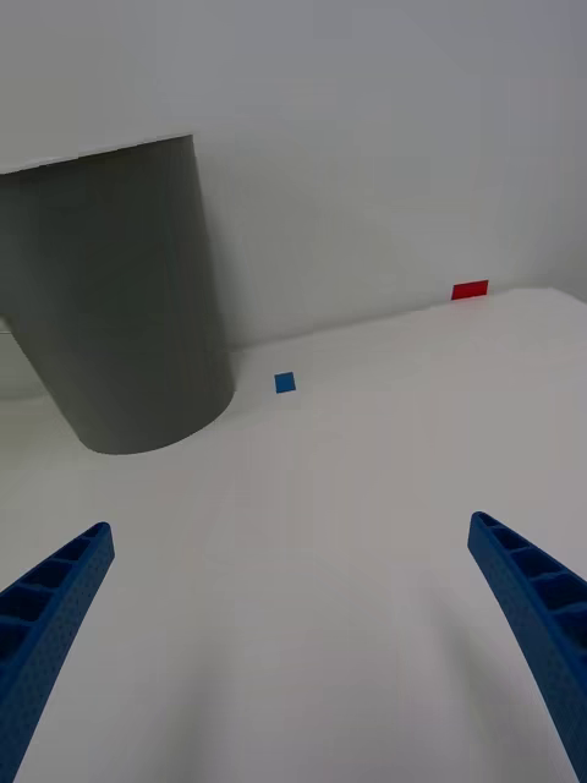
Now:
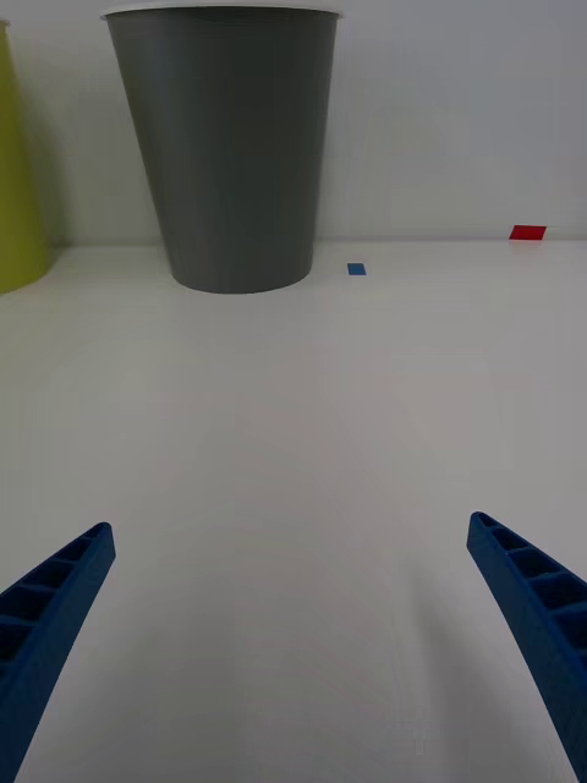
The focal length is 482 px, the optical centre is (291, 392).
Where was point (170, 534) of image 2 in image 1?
out of view
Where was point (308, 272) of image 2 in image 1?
[231, 397]
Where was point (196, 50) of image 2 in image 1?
[21, 216]
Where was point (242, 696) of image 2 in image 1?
out of view
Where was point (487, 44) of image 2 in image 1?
[374, 117]
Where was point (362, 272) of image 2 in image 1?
[292, 385]
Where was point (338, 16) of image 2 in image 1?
[190, 136]
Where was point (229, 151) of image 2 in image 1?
[94, 308]
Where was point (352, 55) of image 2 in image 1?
[232, 156]
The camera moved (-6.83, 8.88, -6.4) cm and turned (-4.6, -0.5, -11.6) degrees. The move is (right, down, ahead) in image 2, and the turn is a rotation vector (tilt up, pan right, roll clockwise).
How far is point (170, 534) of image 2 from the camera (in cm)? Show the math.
Same point in image 1: out of view, so can't triangulate
Estimated depth ~ 23.3 cm
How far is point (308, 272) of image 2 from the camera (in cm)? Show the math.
Same point in image 1: (231, 397)
Lens distortion: small
Without the rotation = (231, 397) rotated by (4.6, 0.5, 11.6) degrees = (239, 347)
Parallax in y = 347 - 272 = 75 px
Pixels from centre = 347 - 392 = -45 px
Depth = (focal length * move down - pixels from centre * move ahead) / parallax = (482 * 8.88 - (-45) * (-6.4)) / 75 = (4280.16 - 288) / 75 = 3992.16 / 75 = 53.2 cm
